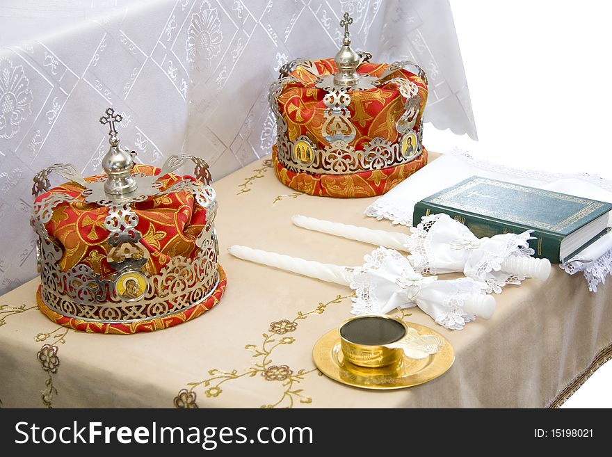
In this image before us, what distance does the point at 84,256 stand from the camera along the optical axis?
1.25m

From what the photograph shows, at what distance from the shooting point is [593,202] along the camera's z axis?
1.54 meters

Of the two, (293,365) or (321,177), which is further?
(321,177)

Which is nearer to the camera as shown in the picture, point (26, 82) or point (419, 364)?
point (419, 364)

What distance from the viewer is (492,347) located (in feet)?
4.17

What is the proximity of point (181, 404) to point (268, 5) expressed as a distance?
1.09 m

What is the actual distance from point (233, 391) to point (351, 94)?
2.51ft

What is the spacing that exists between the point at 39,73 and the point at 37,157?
143mm

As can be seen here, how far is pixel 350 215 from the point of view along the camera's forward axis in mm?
1685

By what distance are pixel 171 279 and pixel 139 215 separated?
0.10 metres

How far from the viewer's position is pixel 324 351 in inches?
47.1

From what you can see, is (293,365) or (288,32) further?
(288,32)

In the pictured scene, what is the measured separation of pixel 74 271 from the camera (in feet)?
4.15

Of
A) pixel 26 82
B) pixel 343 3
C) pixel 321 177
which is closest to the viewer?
pixel 26 82

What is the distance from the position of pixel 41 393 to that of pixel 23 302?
178 millimetres

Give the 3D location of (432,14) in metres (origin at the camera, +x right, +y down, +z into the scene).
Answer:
(0.32, -0.53, 2.20)

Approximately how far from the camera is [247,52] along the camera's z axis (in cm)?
193

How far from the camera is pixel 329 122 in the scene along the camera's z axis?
1.71 m

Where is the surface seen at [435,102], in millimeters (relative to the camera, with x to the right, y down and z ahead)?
(332, -322, 2248)

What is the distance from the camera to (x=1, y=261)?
1466 mm

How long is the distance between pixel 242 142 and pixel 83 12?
1.70 feet

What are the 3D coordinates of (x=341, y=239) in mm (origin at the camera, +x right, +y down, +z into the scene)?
(63, 20, 1578)

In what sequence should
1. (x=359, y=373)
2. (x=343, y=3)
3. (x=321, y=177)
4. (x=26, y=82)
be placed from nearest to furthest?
(x=359, y=373) → (x=26, y=82) → (x=321, y=177) → (x=343, y=3)
